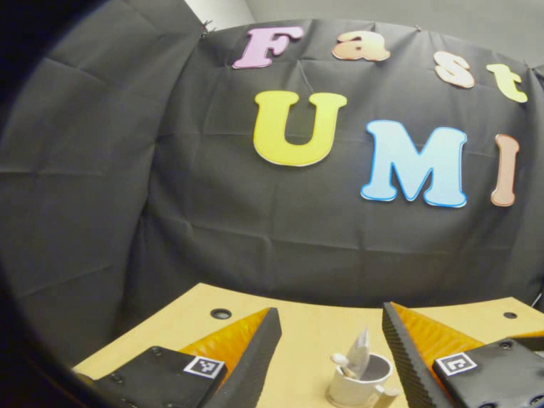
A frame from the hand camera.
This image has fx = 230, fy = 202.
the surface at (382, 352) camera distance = 36cm
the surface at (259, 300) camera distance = 65cm
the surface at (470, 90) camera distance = 62cm
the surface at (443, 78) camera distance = 67cm
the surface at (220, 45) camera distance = 95cm
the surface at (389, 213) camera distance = 75cm
